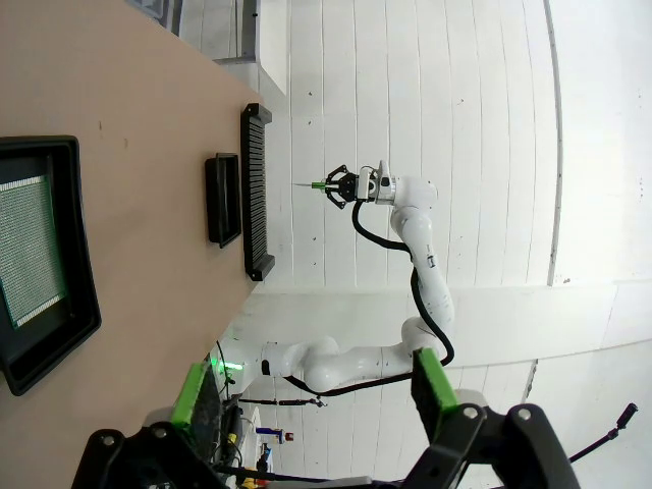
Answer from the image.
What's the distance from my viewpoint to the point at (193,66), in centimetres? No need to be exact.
57
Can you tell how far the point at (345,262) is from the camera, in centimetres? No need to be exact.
217
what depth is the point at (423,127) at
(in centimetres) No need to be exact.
195
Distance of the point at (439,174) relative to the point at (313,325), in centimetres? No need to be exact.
118
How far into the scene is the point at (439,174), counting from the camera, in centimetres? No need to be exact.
199
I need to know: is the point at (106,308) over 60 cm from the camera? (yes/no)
no
